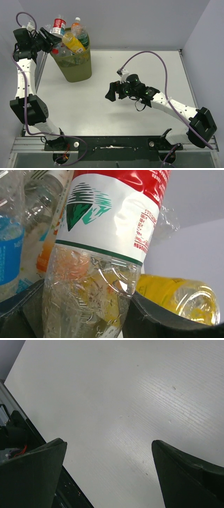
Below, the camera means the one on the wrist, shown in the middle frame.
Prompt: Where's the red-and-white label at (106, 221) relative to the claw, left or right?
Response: right

